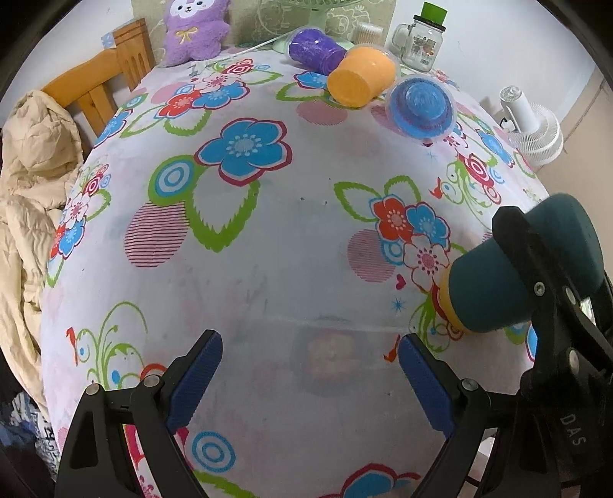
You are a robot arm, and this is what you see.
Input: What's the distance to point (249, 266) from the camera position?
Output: 14.4 cm
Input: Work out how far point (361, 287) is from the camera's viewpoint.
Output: 14.5 cm
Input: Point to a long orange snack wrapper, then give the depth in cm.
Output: The camera can't see the long orange snack wrapper from here.
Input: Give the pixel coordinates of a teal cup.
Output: (510, 284)
